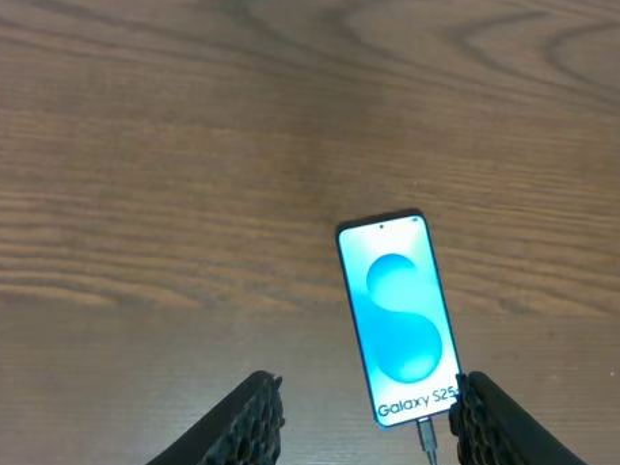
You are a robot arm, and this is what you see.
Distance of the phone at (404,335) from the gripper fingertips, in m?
I estimate 0.256 m.
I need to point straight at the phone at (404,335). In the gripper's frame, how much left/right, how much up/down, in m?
Move 0.032 m right and 0.146 m down.
